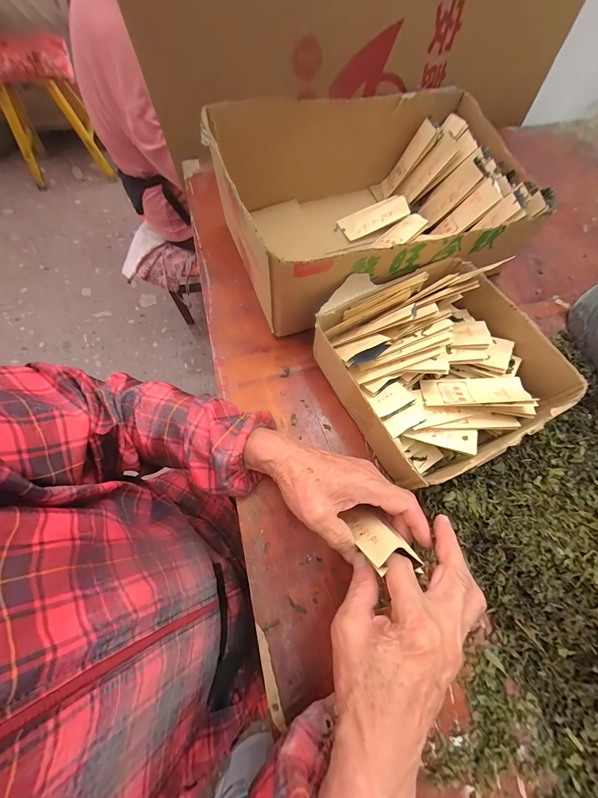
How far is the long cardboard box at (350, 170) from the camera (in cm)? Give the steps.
Edges: (257, 295), (550, 189)
Physical span ≈ 45.6 cm
Span in pixels = √((550 − 257)² + (295 − 189)²) = 312 px
Focal length ≈ 300 px
Distance = focal length × physical span / span in pixels = 300 × 45.6 / 312 = 43.8 cm
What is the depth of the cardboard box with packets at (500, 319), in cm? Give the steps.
Edges: (352, 274), (477, 466)
Physical span ≈ 28.1 cm
Span in pixels = √((477 − 352)² + (466 − 274)²) = 229 px
Distance = focal length × physical span / span in pixels = 300 × 28.1 / 229 = 36.8 cm
